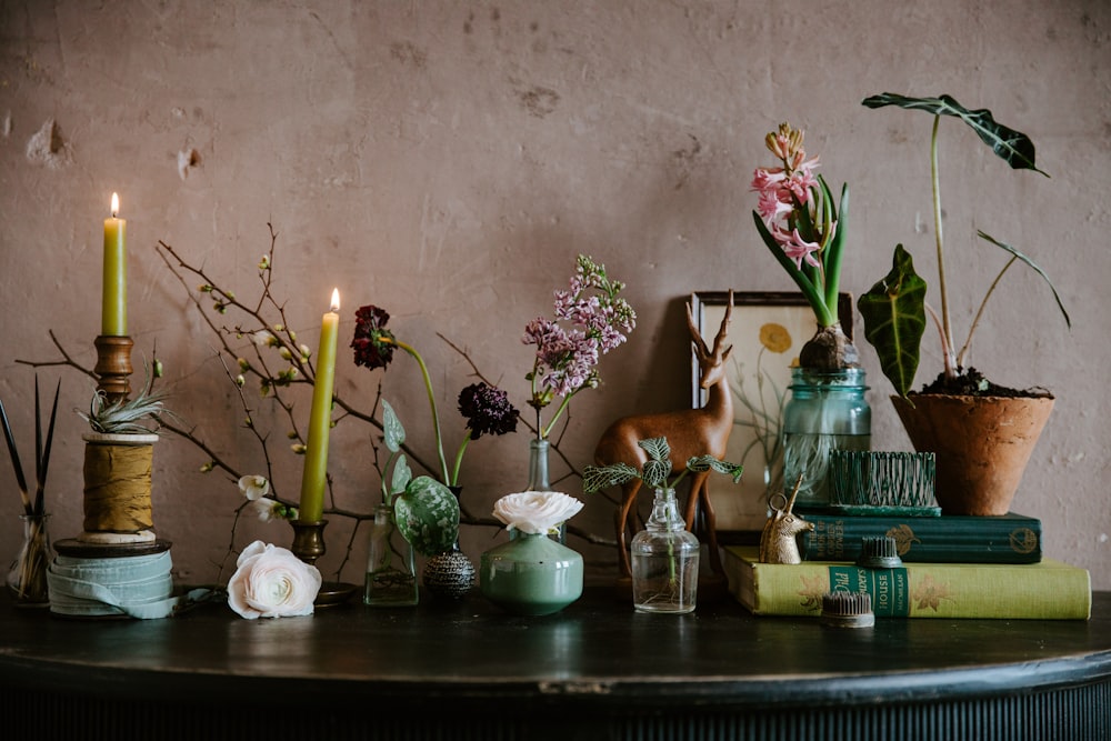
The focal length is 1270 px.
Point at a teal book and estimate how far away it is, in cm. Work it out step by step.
Position in the image: (926, 537)
Opposite edges: (799, 537), (1039, 539)
Apparent span = √((1039 − 799)² + (539 − 537)²) = 240 px
Actual span ≈ 16.9 cm
Distance from the camera = focal length × actual span ÷ apparent span = 1270 × 16.9 ÷ 240 = 89.4 cm
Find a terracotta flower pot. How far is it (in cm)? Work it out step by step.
Position in the image: (976, 446)
Opposite edges: (899, 418), (1028, 460)
Apparent span = √((1028 − 899)² + (460 − 418)²) = 136 px
Actual span ≈ 9.9 cm
Distance from the camera = focal length × actual span ÷ apparent span = 1270 × 9.9 ÷ 136 = 92.4 cm
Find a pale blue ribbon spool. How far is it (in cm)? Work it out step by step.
Position in the image: (116, 587)
Opposite edges: (47, 583), (208, 590)
Apparent span = √((208 − 47)² + (590 − 583)²) = 161 px
Actual span ≈ 11.1 cm
Distance from the camera = focal length × actual span ÷ apparent span = 1270 × 11.1 ÷ 161 = 87.6 cm
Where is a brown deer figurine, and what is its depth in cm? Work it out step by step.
Position in the image: (679, 436)
Opposite edges: (623, 573), (732, 293)
Apparent span = √((732 − 623)² + (573 − 293)²) = 300 px
Actual span ≈ 22.8 cm
Distance from the camera = focal length × actual span ÷ apparent span = 1270 × 22.8 ÷ 300 = 96.5 cm
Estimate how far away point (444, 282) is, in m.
1.06
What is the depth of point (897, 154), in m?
1.05
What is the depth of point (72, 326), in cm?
106.2
